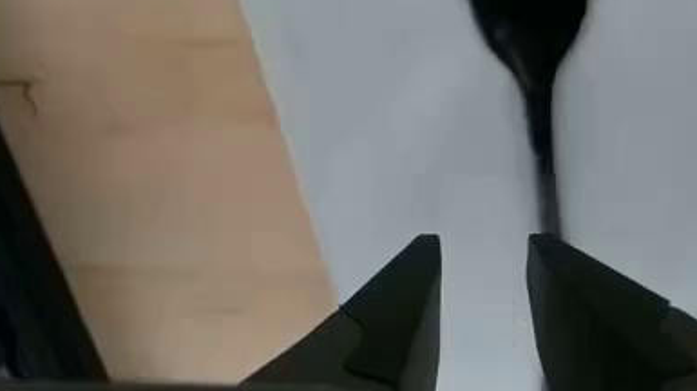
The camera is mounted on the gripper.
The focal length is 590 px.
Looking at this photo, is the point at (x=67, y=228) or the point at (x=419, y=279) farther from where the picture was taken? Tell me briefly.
The more distant is the point at (x=67, y=228).

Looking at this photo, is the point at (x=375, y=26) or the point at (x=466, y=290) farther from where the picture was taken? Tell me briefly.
The more distant is the point at (x=466, y=290).

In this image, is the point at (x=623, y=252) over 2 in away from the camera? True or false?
True

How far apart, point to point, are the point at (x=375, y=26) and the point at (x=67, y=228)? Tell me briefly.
It's about 4.5 in.

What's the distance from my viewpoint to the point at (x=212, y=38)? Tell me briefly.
Its depth is about 5.3 in.

